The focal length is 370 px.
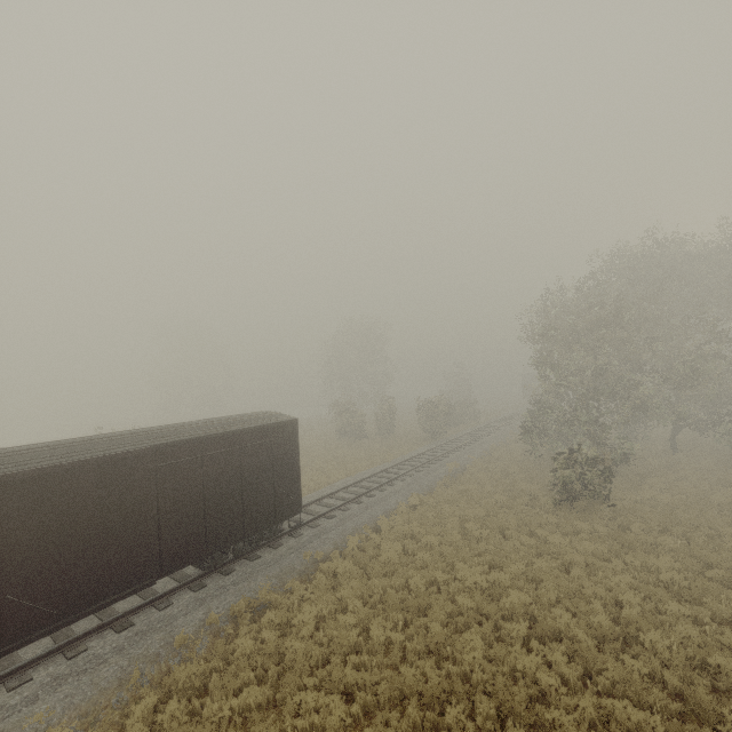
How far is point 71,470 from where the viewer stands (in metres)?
8.45

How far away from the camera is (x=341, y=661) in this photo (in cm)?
895

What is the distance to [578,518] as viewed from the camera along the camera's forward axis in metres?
15.8

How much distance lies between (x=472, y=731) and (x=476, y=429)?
101ft

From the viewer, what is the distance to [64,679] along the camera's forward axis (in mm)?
8258

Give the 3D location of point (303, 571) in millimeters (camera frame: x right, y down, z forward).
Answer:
(-2162, 7121, 12695)

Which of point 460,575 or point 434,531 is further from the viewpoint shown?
point 434,531

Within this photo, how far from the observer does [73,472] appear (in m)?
8.50

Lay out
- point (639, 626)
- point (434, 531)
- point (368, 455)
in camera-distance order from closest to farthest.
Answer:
point (639, 626), point (434, 531), point (368, 455)

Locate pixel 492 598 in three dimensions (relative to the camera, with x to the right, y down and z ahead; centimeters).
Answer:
(389, 716, 1127)

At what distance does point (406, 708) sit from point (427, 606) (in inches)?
117

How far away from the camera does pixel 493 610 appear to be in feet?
33.5

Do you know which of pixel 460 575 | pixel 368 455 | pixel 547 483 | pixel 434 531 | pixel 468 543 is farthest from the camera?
pixel 368 455

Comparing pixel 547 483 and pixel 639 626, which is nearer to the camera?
pixel 639 626

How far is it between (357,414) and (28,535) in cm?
2933

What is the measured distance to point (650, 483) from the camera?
1941 cm

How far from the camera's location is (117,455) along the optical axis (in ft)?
30.0

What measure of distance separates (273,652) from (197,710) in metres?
1.82

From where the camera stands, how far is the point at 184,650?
9250 mm

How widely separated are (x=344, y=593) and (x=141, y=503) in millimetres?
6406

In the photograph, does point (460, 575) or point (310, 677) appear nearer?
point (310, 677)

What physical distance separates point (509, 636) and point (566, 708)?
197 cm
